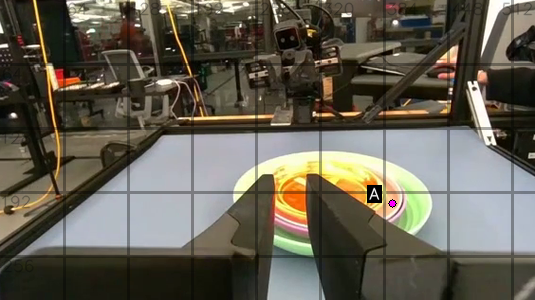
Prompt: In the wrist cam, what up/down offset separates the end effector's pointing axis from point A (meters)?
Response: 0.148 down

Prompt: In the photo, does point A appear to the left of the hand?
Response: No.

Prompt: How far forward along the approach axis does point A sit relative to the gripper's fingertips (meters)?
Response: 0.216

